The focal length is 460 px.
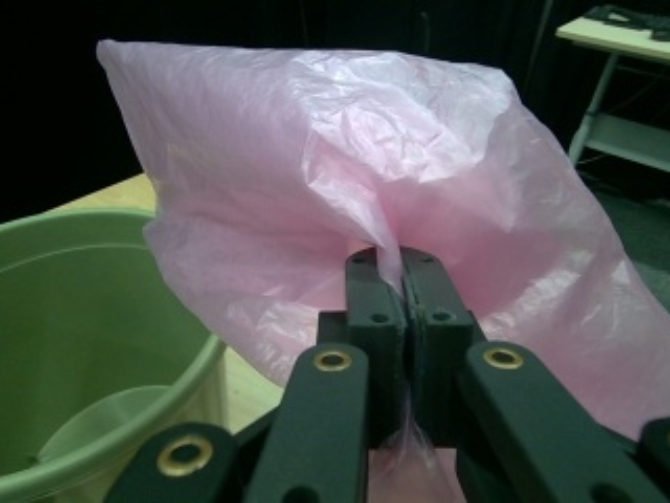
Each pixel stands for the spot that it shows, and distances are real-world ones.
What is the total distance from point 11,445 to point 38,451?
34mm

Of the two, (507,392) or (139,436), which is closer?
(507,392)

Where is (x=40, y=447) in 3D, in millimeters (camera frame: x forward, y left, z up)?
(402, 257, -171)

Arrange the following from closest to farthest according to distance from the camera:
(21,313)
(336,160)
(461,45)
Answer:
1. (336,160)
2. (21,313)
3. (461,45)

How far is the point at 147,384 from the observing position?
44.5cm

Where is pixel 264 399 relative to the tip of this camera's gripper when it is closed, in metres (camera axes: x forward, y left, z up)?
(0.337, 0.081, -0.137)

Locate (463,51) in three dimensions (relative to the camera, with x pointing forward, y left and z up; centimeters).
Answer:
(193.6, -55.6, 86.2)

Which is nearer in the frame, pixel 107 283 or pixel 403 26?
pixel 107 283

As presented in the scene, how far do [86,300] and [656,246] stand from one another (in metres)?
1.991

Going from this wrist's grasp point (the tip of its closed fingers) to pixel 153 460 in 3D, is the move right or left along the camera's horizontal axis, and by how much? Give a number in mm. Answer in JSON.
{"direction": "left", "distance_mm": 34}

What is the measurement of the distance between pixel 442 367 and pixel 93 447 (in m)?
0.200

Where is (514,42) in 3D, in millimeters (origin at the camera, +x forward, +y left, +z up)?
(1959, -786, 914)

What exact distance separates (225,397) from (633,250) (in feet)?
6.096

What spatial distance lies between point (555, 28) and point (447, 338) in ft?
7.152

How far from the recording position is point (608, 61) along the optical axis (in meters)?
1.626

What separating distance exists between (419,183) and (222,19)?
5.683 ft

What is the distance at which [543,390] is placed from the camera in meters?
0.061

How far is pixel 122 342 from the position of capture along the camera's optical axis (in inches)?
16.24

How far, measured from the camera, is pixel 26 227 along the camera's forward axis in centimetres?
33.8

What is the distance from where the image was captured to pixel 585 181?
206.7 centimetres

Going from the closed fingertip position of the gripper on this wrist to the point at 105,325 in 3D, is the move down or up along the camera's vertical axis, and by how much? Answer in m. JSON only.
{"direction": "down", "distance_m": 0.056}

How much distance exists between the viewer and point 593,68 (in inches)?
72.50

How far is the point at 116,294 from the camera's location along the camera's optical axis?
383 millimetres

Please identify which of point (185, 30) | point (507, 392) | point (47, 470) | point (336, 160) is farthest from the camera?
point (185, 30)

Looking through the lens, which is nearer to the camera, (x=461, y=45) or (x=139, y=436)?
(x=139, y=436)

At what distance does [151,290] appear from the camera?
0.379 metres

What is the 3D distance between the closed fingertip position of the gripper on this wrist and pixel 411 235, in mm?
16
